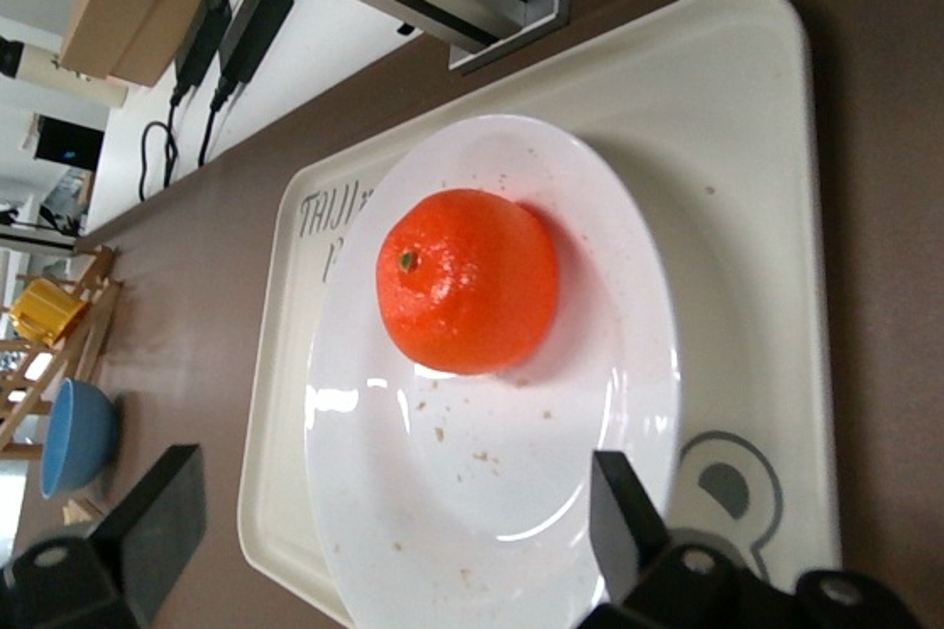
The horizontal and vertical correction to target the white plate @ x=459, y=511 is 0.018 m to the right and 0.082 m down.
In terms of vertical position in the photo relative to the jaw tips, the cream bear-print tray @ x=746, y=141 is further up.
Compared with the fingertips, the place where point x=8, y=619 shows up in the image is lower.
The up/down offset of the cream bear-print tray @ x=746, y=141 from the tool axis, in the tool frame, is 0.081 m up.
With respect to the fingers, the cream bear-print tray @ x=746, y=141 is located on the right.
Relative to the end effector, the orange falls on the right.
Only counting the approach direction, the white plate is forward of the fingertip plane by 0.119 m.
